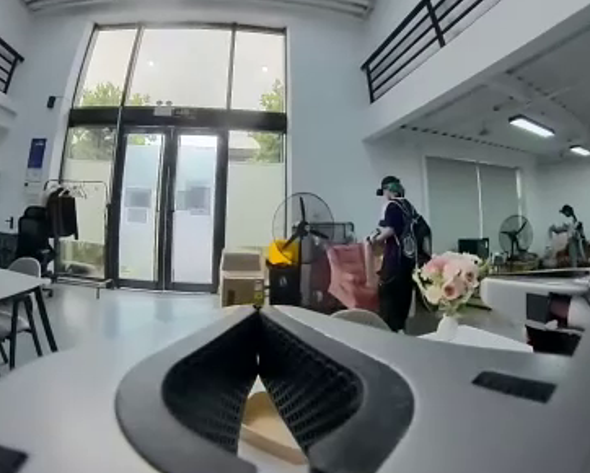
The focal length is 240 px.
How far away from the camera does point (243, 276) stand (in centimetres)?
280.4

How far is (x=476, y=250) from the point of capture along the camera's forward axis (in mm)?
3858

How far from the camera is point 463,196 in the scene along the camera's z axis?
4.31 meters

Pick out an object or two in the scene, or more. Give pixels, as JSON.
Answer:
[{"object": "tan container", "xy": [269, 426]}]

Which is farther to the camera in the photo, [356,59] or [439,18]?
[356,59]

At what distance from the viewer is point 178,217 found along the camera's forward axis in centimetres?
326.0

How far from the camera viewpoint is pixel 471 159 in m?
4.26

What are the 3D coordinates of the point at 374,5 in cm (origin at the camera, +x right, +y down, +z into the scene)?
(151.2, -379.2, 299.9)

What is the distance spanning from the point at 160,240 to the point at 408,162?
405.2 centimetres

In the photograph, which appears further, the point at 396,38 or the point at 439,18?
the point at 396,38

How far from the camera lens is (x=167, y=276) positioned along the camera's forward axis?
3.27m

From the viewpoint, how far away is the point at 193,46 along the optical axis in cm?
302.0

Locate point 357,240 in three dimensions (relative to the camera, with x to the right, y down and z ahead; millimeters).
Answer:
(907, 72, 3592)

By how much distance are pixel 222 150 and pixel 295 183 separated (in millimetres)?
1188

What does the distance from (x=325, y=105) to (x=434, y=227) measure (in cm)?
277.2

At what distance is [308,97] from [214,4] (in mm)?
2308

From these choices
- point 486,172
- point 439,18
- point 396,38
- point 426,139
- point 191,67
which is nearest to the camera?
point 439,18

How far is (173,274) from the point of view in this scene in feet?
10.88
